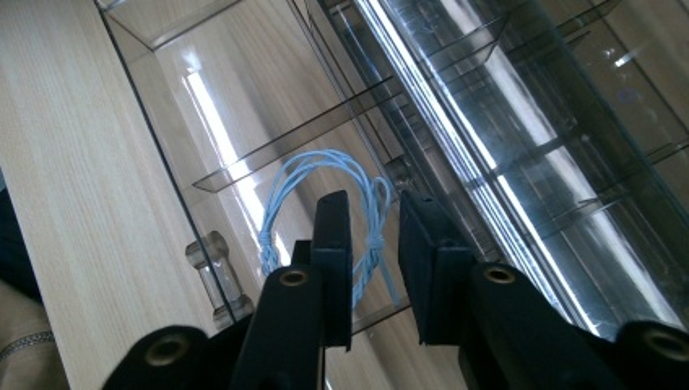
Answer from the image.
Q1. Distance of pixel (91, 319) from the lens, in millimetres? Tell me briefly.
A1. Pixel (91, 319) is at a depth of 210 millimetres.

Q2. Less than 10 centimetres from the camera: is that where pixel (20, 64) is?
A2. no

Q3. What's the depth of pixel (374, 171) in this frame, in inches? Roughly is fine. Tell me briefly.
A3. The distance from the camera to pixel (374, 171) is 8 inches.

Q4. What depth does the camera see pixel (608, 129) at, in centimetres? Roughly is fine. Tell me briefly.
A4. Pixel (608, 129) appears at a camera distance of 21 centimetres.

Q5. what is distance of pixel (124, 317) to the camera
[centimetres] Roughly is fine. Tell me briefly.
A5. The z-distance from the camera to pixel (124, 317) is 21 centimetres.

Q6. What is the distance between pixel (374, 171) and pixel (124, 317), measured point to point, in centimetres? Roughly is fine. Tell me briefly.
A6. The distance of pixel (374, 171) from pixel (124, 317) is about 17 centimetres.

